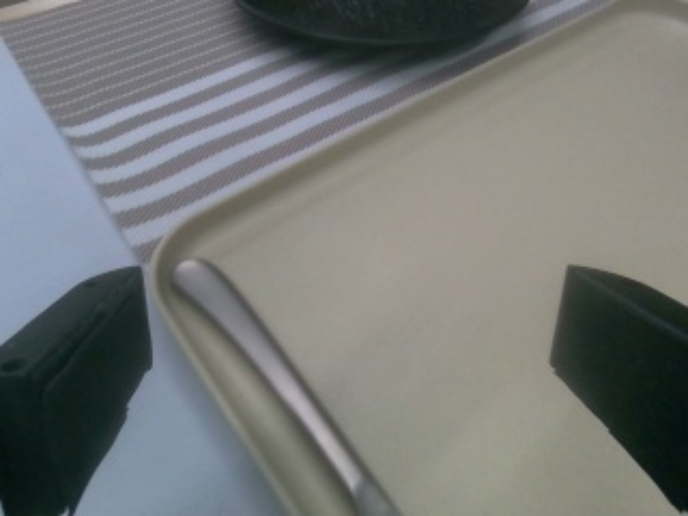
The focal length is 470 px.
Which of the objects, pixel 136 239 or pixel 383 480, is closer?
pixel 383 480

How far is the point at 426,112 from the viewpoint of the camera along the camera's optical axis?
0.248 meters

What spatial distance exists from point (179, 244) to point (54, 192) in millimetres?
78

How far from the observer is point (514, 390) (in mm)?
168

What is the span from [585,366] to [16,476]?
96 millimetres

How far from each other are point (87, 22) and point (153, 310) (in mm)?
250

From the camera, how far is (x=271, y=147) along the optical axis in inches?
9.33

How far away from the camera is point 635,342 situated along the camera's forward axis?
80 mm

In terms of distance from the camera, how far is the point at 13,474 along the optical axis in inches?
2.31

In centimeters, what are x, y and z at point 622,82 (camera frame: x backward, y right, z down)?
(-28.3, 16.0, -10.1)

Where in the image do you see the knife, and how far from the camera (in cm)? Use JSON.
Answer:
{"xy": [276, 388], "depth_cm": 16.1}

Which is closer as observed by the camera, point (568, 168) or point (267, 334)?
point (267, 334)

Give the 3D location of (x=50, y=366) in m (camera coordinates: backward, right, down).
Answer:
(-0.060, -0.040, 0.015)

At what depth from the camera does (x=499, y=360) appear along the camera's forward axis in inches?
6.85

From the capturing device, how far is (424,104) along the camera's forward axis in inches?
9.72

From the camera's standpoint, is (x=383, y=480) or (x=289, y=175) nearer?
(x=383, y=480)

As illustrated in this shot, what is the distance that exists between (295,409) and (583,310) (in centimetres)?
10.0

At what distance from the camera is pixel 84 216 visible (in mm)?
203
